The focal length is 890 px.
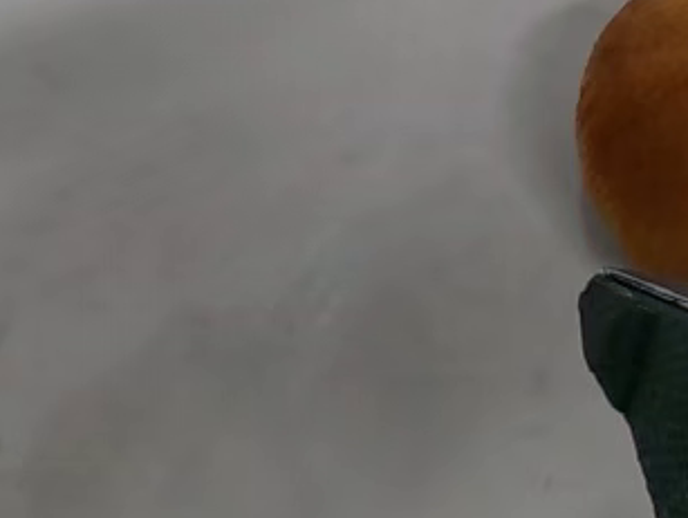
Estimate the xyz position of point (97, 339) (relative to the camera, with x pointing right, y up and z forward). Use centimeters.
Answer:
(-4.3, -1.4, 15.1)

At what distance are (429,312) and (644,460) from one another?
6.7 centimetres

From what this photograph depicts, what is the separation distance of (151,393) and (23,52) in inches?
3.34

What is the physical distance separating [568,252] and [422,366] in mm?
40

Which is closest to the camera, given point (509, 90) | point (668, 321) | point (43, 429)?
point (668, 321)

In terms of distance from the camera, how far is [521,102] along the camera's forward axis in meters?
0.20

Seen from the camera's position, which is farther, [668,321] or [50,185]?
[50,185]

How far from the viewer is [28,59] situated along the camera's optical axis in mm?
182

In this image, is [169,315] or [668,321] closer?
[668,321]

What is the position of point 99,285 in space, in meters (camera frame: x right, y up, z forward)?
(-0.044, -0.005, 0.157)

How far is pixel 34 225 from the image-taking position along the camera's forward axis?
6.34 inches

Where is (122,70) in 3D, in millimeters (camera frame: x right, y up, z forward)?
(-48, 41, 185)

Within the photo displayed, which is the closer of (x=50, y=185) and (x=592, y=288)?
(x=592, y=288)

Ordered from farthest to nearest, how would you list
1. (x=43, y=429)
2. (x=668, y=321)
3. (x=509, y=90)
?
(x=509, y=90)
(x=43, y=429)
(x=668, y=321)

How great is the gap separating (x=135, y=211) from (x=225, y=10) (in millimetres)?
60

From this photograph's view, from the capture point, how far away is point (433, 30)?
0.677ft

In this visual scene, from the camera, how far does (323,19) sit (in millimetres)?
203

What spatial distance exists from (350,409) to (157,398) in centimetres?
3.2

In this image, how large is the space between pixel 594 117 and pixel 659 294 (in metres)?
0.09

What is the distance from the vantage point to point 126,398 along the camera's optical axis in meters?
0.14

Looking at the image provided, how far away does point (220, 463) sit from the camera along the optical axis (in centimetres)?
14.2

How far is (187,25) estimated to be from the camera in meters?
0.20

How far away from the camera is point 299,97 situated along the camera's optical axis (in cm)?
18.9
